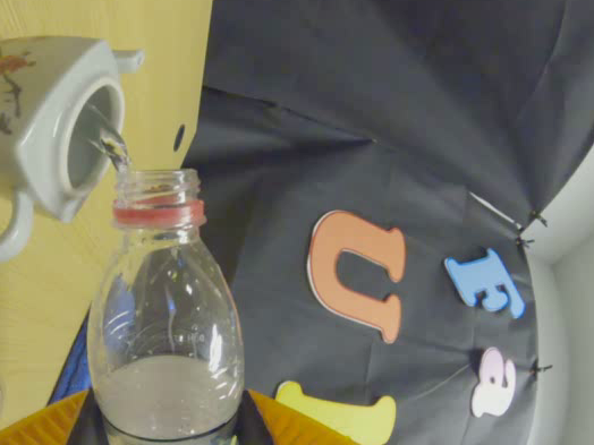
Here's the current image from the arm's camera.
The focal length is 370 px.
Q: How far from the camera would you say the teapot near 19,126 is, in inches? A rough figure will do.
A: 3 in.
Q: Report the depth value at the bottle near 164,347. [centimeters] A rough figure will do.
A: 10 cm.
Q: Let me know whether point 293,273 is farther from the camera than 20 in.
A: Yes.
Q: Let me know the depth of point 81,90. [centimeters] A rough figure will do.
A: 10 cm.
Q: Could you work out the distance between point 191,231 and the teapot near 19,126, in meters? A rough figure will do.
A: 0.07 m.
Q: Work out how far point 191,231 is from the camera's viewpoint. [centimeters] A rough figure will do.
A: 12 cm.
